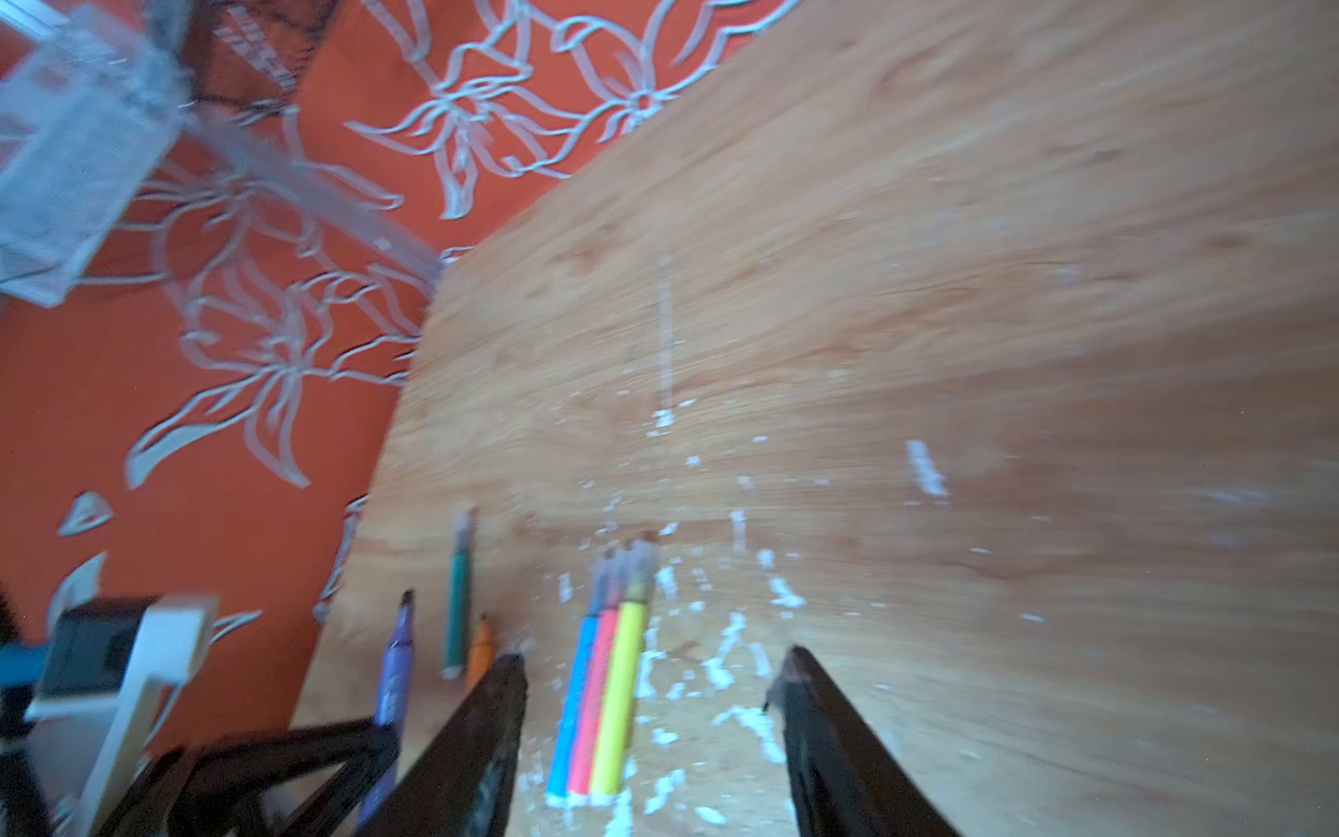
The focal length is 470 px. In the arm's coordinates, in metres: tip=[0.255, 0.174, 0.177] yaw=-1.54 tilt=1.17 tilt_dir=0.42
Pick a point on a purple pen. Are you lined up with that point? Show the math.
Purple pen: pixel (397, 667)
Spot straight below the gripper: (902, 690)
Gap right in the image ≈ -0.225 m
Gap up in the image ≈ 0.013 m
Image right, in the arm's axes = (cos(yaw), sin(yaw)) = (cos(-1.54), sin(-1.54)) = (0.031, -1.000)
Image up, in the arm's axes = (-sin(yaw), cos(yaw)) = (1.000, 0.031)
Move = gap right × image right + gap up × image up = -0.225 × (0.031, -1.000) + 0.013 × (1.000, 0.031) = (0.006, 0.225) m
Target = tip + move = (0.255, 0.174) + (0.006, 0.225) = (0.261, 0.399) m
Length of the move = √(0.006² + 0.225²) = 0.225 m
Lined up (within 0.02 m)? 0.225 ≥ 0.02, so no
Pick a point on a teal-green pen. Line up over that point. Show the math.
Teal-green pen: pixel (457, 617)
Spot straight below the gripper: (902, 690)
Gap right in the image ≈ -0.351 m
Gap up in the image ≈ 0.060 m
Image right, in the arm's axes = (cos(yaw), sin(yaw)) = (cos(-1.54), sin(-1.54)) = (0.031, -1.000)
Image up, in the arm's axes = (-sin(yaw), cos(yaw)) = (1.000, 0.031)
Move = gap right × image right + gap up × image up = -0.351 × (0.031, -1.000) + 0.060 × (1.000, 0.031) = (0.049, 0.353) m
Target = tip + move = (0.255, 0.174) + (0.049, 0.353) = (0.304, 0.527) m
Length of the move = √(0.049² + 0.353²) = 0.356 m
Lined up before the move (within 0.02 m)? 0.356 ≥ 0.02, so no
